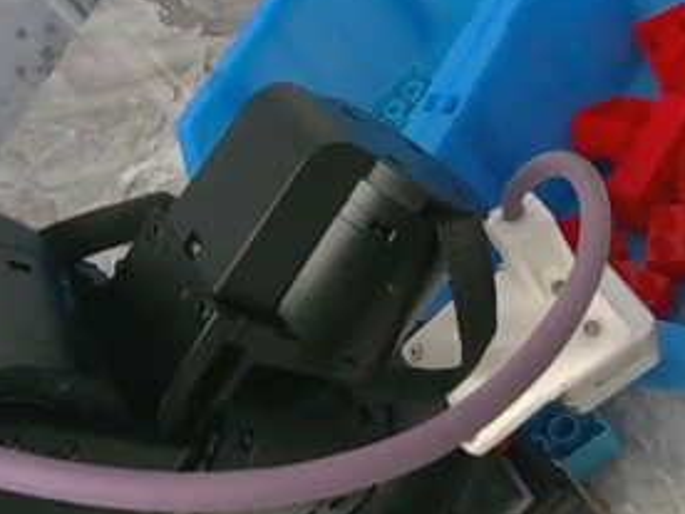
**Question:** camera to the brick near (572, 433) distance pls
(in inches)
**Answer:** 15.6 inches, roughly.

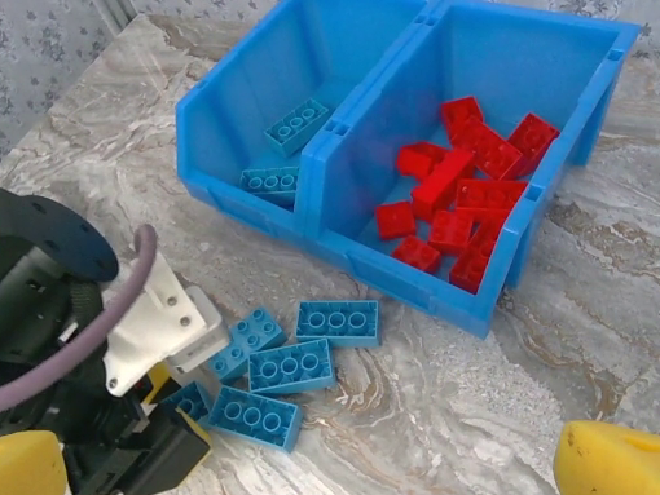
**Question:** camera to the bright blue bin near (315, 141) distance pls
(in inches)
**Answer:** 14.8 inches, roughly.

